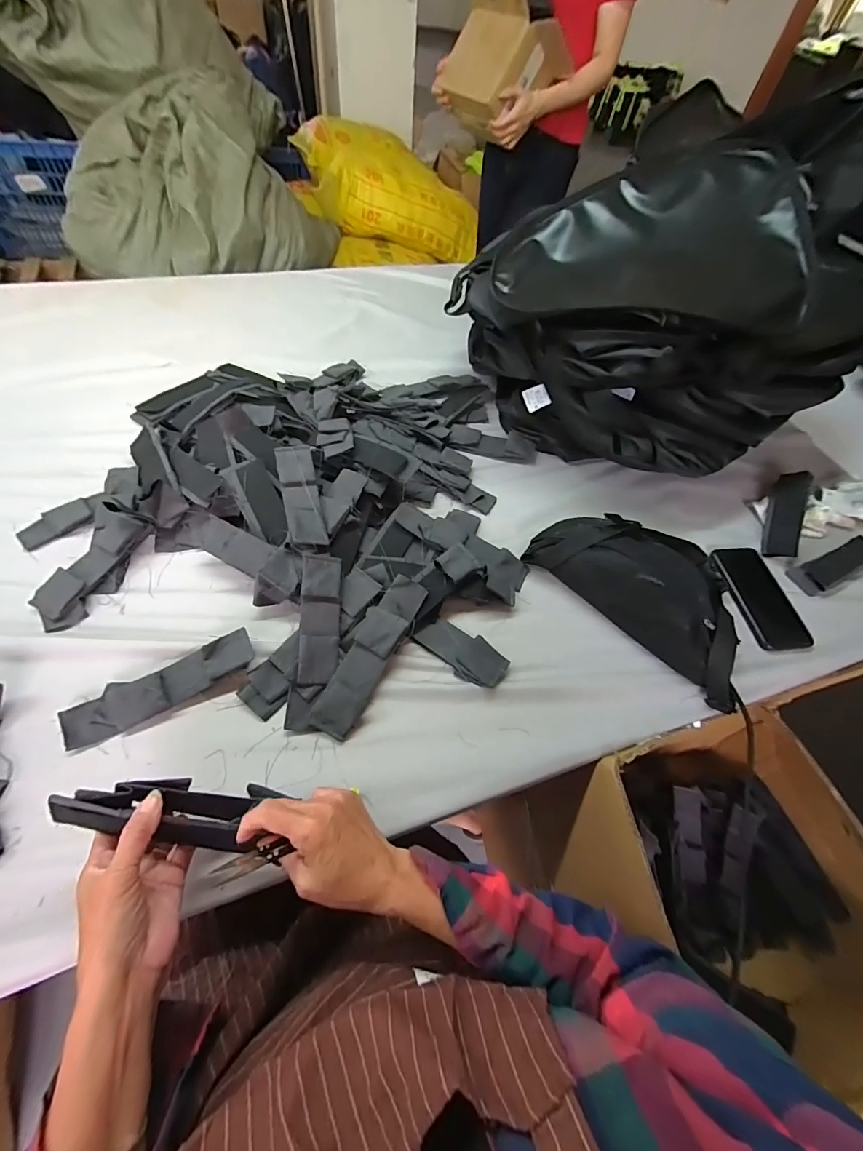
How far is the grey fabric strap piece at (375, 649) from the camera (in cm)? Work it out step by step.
Edges: (411, 580), (325, 733)
Real size across the line of sight: about 20.3 cm
Apparent size = sqrt((411 - 325)^2 + (733 - 580)^2) = 176 px
Focal length: about 430 px
Depth = focal length * real size / apparent size = 430 * 20.3 / 176 = 49.6 cm
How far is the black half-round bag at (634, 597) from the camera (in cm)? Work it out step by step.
Edges: (532, 539), (739, 700)
Real size across the line of sight: about 34.9 cm
Apparent size = sqrt((739 - 532)^2 + (700 - 539)^2) = 262 px
Depth = focal length * real size / apparent size = 430 * 34.9 / 262 = 57.3 cm
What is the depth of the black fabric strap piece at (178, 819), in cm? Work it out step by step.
Edges: (47, 802), (289, 842)
Real size across the line of sight: about 20.7 cm
Apparent size = sqrt((289 - 47)^2 + (842 - 802)^2) = 245 px
Depth = focal length * real size / apparent size = 430 * 20.7 / 245 = 36.3 cm
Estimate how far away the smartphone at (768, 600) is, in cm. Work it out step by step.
Edges: (729, 548), (790, 651)
Real size across the line of sight: about 17.0 cm
Apparent size = sqrt((790 - 729)^2 + (651 - 548)^2) = 120 px
Depth = focal length * real size / apparent size = 430 * 17.0 / 120 = 60.9 cm
